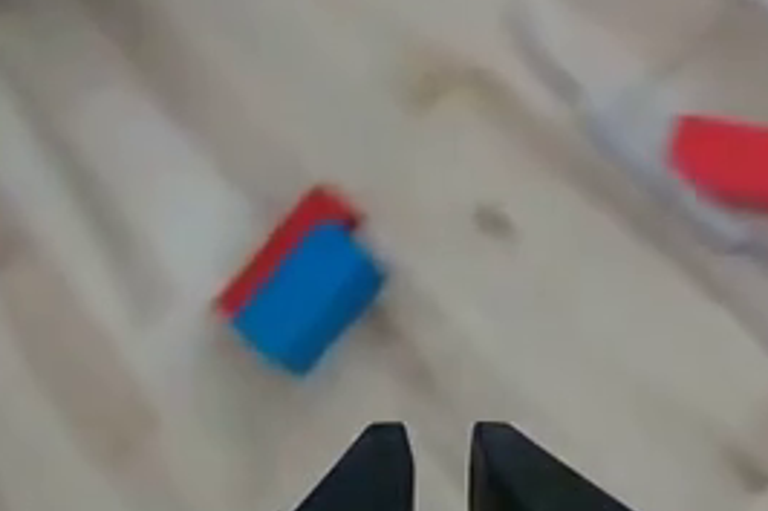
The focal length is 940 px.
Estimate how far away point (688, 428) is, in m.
0.349
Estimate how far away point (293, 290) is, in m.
0.397
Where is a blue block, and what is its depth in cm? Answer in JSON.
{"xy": [310, 301], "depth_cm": 39.3}
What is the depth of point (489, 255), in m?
0.403
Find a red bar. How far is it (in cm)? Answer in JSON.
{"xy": [324, 206], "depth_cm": 42.2}
